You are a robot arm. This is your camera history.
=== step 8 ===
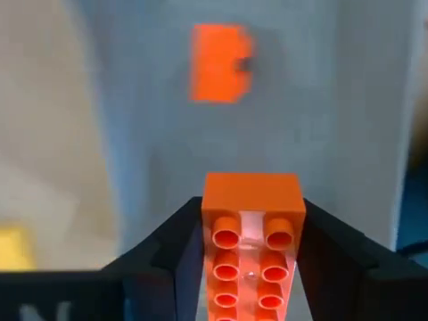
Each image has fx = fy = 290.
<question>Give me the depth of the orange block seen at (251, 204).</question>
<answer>About 3.3 inches.</answer>
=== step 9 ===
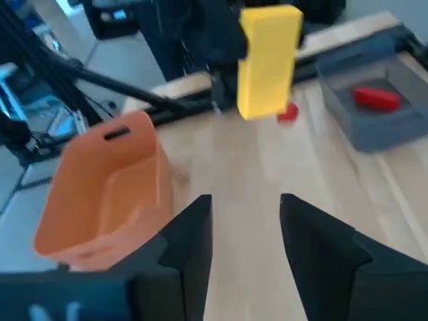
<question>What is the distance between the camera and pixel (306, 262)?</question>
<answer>About 3.2 inches.</answer>
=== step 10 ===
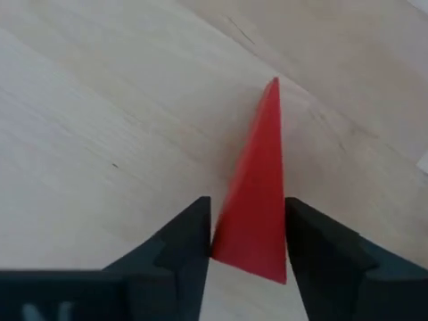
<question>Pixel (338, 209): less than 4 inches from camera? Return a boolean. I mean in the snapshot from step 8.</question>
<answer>False</answer>
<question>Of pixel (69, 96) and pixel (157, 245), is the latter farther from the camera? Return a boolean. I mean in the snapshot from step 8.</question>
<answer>False</answer>
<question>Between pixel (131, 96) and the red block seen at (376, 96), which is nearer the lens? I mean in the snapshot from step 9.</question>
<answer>The red block seen at (376, 96).</answer>
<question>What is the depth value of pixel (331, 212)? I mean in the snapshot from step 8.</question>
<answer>About 7.7 inches.</answer>
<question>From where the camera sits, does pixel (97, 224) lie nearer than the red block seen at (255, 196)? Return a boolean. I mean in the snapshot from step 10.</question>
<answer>False</answer>
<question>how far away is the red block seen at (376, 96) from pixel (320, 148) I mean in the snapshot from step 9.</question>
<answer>About 5.1 inches.</answer>
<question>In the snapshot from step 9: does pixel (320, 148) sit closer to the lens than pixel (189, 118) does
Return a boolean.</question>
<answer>True</answer>
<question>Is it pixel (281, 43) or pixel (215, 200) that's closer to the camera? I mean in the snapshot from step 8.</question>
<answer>Pixel (215, 200).</answer>
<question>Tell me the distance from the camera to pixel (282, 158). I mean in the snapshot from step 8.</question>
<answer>About 7.4 inches.</answer>
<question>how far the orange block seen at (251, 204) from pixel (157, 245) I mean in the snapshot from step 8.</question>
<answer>About 1.2 inches.</answer>
